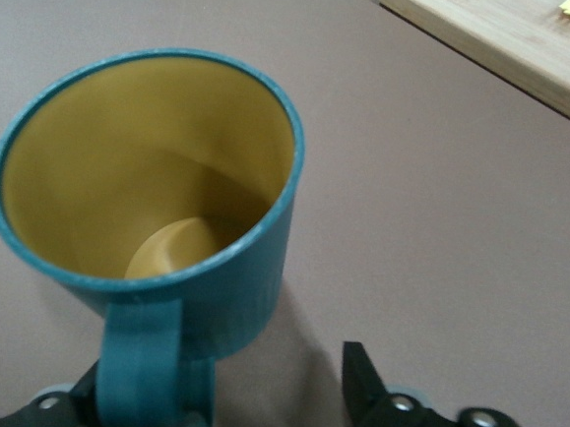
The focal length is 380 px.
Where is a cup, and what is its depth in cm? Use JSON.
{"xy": [144, 178], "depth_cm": 16.0}
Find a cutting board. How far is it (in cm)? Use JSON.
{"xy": [509, 26], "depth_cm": 27.4}
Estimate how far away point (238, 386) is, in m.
0.158
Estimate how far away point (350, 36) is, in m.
0.294
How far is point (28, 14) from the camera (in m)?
0.312
